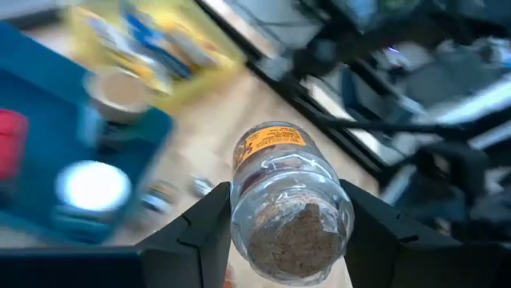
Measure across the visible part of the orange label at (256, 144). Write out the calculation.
Actual size: about 2.9 cm
Opposite edges: (234, 152), (298, 132)
Apparent size = sqrt((298 - 234)^2 + (152 - 132)^2) = 67 px
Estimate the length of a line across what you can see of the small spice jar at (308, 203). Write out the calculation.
Actual size: about 3.7 cm
Opposite edges: (231, 203), (350, 203)
Apparent size = 350 - 231 = 119 px
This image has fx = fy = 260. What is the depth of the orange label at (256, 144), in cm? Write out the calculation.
Depth = focal length * actual size / apparent size = 260 * 2.9 / 67 = 11.3 cm
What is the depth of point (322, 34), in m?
0.57
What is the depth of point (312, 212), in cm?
7.0
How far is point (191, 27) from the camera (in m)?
0.59
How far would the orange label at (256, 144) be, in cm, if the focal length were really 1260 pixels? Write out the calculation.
Depth = focal length * actual size / apparent size = 1260 * 2.9 / 67 = 54.5 cm
